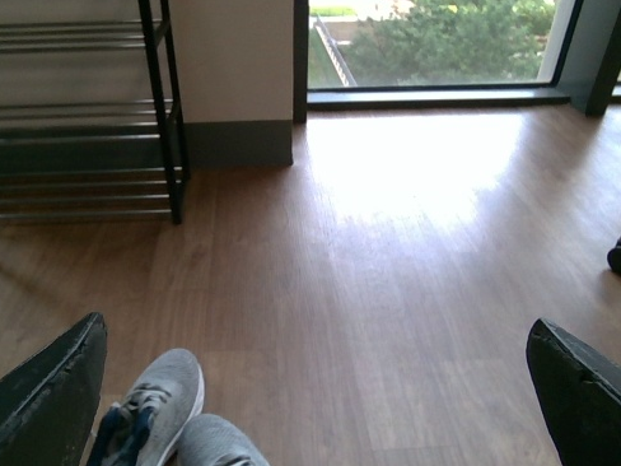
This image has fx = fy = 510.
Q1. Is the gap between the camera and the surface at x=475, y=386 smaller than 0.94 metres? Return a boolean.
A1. True

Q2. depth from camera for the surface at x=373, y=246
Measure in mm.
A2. Approx. 969 millimetres.

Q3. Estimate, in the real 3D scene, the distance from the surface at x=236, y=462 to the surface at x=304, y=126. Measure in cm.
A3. Approx. 102.8 centimetres.

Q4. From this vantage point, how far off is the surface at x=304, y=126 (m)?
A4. Approx. 1.410 metres.

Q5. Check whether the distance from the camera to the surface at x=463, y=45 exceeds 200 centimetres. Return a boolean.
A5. False

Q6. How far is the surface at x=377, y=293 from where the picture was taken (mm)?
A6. Approx. 862 millimetres.

